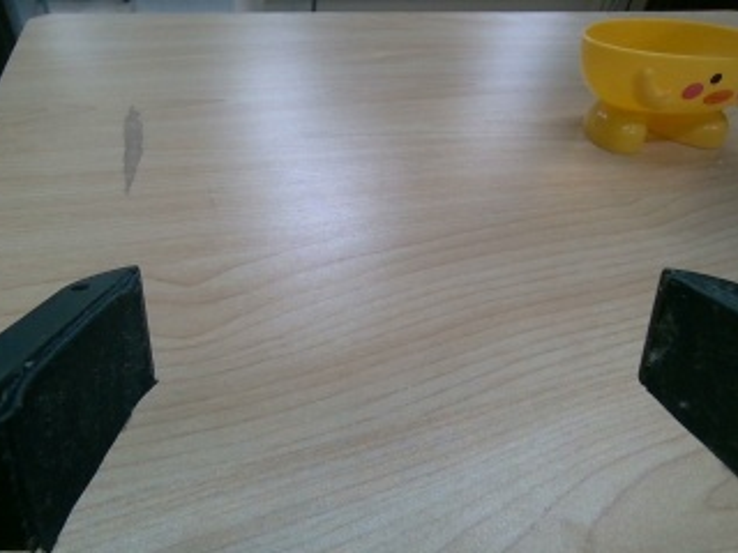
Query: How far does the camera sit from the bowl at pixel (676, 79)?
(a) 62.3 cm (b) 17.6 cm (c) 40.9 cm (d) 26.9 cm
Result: d
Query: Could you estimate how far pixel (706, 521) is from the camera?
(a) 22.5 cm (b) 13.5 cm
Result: b
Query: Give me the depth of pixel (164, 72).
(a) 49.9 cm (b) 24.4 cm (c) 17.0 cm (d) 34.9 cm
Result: d
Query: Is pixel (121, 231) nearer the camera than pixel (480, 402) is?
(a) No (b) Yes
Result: a
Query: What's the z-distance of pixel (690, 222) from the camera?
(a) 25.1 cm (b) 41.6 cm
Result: a
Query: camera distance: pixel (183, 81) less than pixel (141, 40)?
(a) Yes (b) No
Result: a
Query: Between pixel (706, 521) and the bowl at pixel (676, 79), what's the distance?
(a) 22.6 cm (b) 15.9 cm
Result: a
